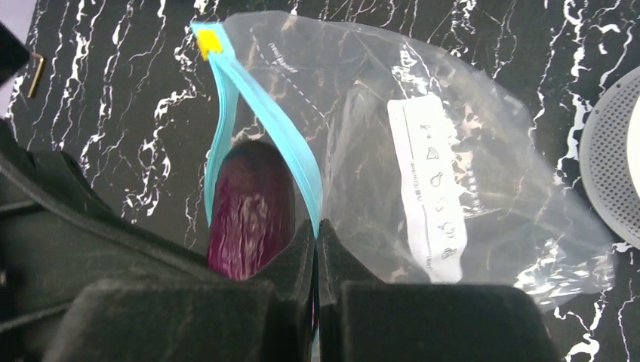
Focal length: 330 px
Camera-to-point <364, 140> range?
34.8 cm.
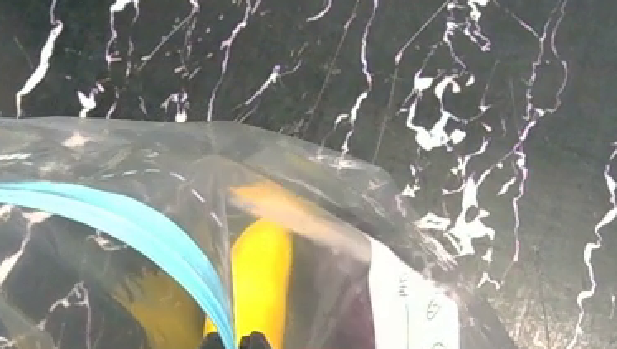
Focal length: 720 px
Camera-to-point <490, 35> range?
39.7 cm.
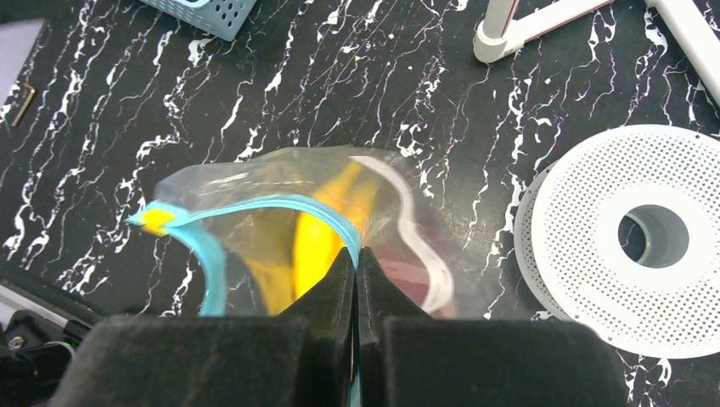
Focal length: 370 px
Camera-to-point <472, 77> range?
42.5 cm.
